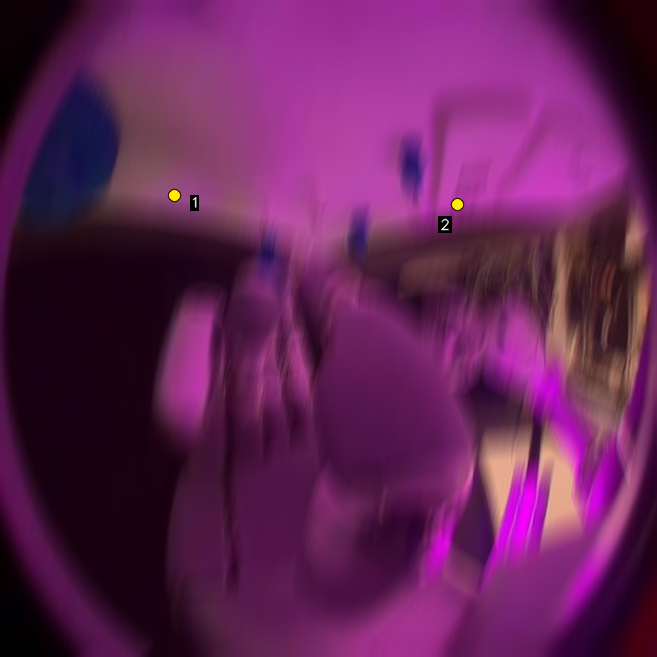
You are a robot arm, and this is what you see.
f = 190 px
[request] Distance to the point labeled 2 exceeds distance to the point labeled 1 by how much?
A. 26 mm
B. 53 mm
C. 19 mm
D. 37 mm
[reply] B. 53 mm
